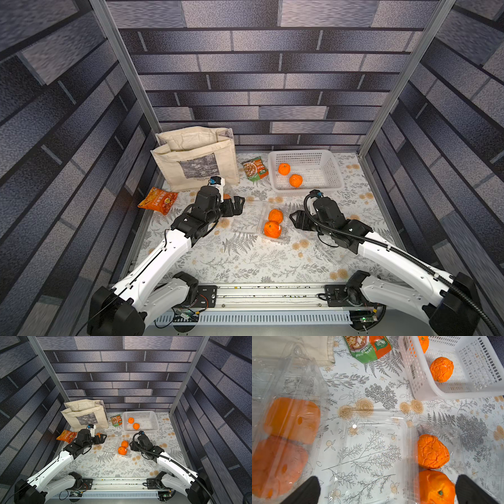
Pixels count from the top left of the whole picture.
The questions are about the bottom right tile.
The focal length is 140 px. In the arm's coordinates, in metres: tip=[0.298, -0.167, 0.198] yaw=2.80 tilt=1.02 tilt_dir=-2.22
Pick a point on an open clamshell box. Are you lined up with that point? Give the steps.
Open clamshell box: at (367, 461)
Going straight down, the gripper lands at: (340, 480)
Offset right in the picture ≈ 0.047 m
Offset up in the picture ≈ 0.031 m
Picture right, in the arm's axes = (cos(yaw), sin(yaw)) = (cos(2.80), sin(2.80)) = (-0.942, 0.335)
Picture up, in the arm's axes = (-sin(yaw), cos(yaw)) = (-0.335, -0.942)
Move = offset right · picture right + offset up · picture up = 0.047 · (-0.942, 0.335) + 0.031 · (-0.335, -0.942) = (-0.055, -0.013) m
Goal = tip + move = (0.298, -0.167) + (-0.055, -0.013) = (0.243, -0.180) m
Distance to move = √((-0.055)² + (-0.013)²) = 0.057 m
Lined up (within 0.02 m)? 0.057 ≥ 0.02, so no
